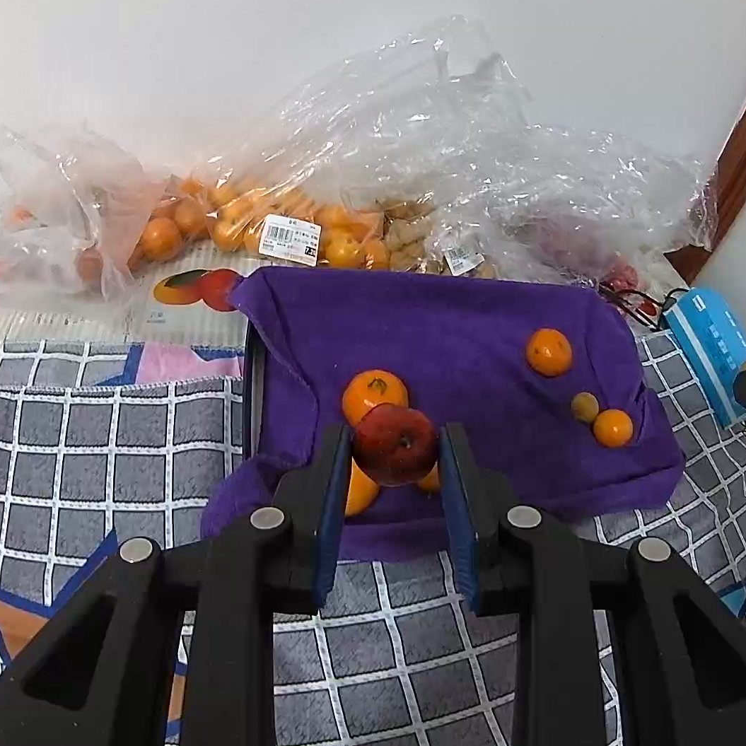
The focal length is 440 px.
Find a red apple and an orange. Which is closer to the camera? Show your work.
Red apple: pixel (394, 438), depth ≈ 11.1 cm
Orange: pixel (374, 387), depth ≈ 27.2 cm
Compare the depths: 11.1 < 27.2
Closer: red apple
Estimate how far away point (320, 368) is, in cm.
31.6
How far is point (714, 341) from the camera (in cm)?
37.7
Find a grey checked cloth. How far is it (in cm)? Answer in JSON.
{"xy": [32, 464], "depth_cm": 20.8}
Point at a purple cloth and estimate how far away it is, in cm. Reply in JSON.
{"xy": [453, 336], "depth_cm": 36.7}
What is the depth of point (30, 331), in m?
0.267
